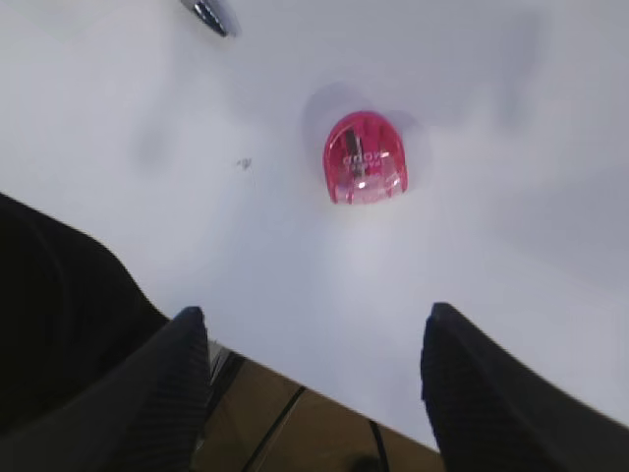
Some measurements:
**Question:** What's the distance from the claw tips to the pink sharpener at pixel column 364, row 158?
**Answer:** 4.2 in away.

